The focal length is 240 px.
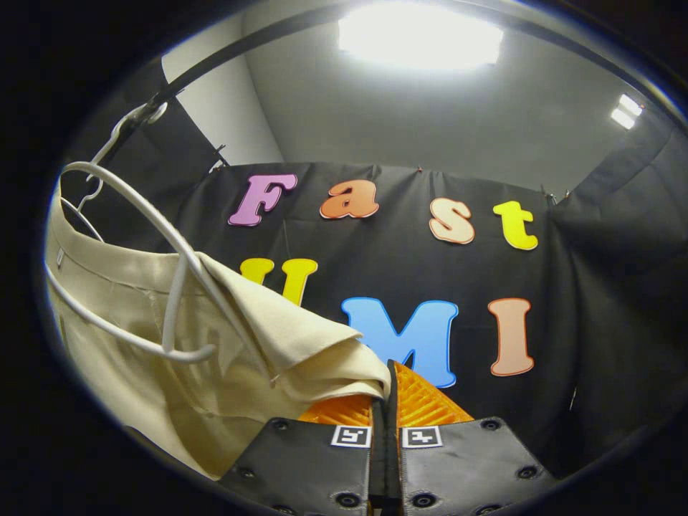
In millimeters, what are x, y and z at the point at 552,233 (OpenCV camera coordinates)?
(852, -124, 657)

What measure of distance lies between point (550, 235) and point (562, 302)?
1.163 ft

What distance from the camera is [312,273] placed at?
0.738m

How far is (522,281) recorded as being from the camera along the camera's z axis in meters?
0.602

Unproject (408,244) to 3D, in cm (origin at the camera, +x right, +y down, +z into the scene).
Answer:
(21.2, -5.4, 74.0)

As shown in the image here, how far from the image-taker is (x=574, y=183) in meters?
1.591

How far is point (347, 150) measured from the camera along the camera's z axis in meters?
2.367

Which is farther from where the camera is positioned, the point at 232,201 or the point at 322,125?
the point at 322,125

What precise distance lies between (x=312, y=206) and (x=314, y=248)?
0.218 meters

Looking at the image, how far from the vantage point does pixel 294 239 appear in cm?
81.0

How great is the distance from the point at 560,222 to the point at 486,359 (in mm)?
740

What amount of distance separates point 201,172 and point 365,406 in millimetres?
1418

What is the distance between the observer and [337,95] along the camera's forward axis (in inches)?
65.95

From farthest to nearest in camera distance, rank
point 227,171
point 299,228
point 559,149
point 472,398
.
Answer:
1. point 559,149
2. point 227,171
3. point 299,228
4. point 472,398

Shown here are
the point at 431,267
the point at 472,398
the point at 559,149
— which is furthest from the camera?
the point at 559,149

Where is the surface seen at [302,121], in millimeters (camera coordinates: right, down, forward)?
(-526, -1646, 2051)

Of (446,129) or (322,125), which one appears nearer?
(446,129)

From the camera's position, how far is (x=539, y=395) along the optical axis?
0.386m

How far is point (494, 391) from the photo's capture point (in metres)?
0.445

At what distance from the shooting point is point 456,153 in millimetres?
2001

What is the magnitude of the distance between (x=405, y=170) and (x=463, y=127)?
4.815ft

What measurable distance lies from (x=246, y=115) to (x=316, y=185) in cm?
179.9
